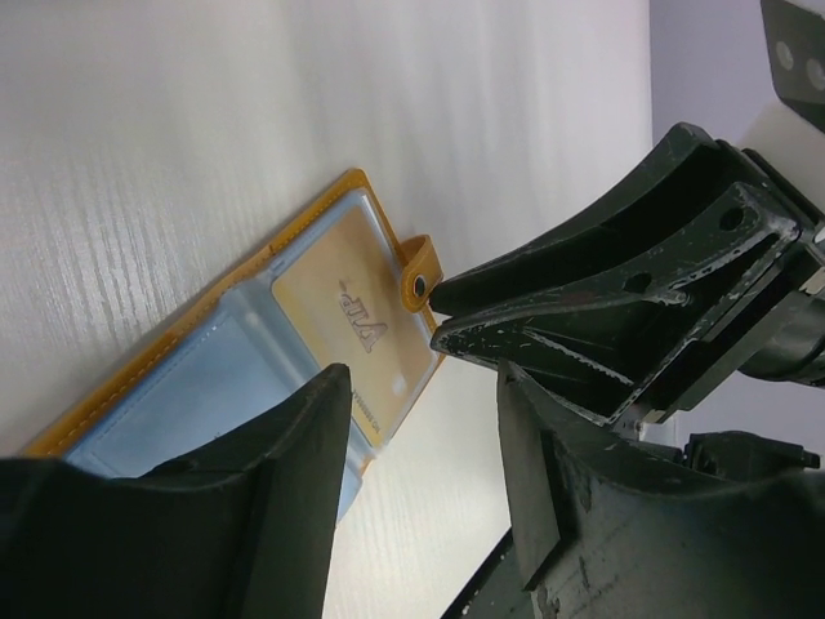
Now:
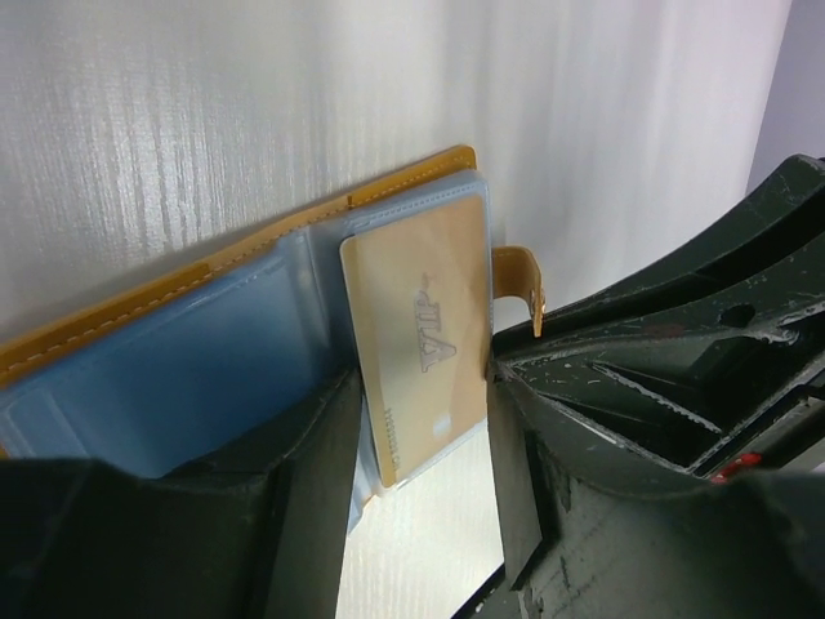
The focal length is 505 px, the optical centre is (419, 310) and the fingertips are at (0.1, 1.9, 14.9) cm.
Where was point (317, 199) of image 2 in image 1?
[238, 257]
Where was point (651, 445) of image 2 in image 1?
[577, 399]
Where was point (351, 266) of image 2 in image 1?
[283, 298]
